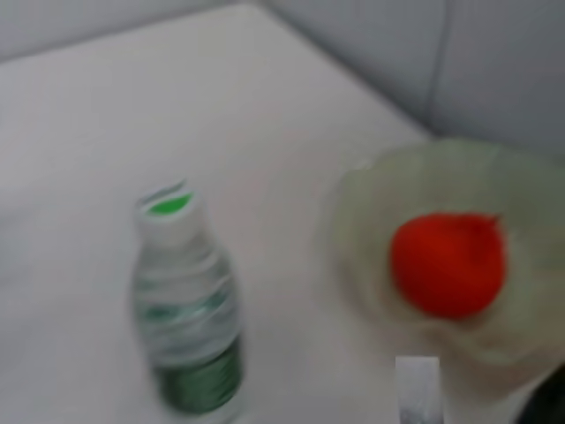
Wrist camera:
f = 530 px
From where the picture was taken, the spot at (166, 352) is about 0.285 metres away.
The range from the camera to the spot at (456, 253) is 0.372 metres.
The straight-line distance between the spot at (460, 87) and the spot at (485, 106) is 0.035 metres.
Seen from the camera, the spot at (547, 97) lies at a depth of 0.469 metres.
The spot at (485, 106) has a depth from the camera of 0.531 metres.
The z-distance from the camera to the spot at (154, 153) is 0.561 metres.
The spot at (496, 82) has a depth from the camera of 0.509 metres.
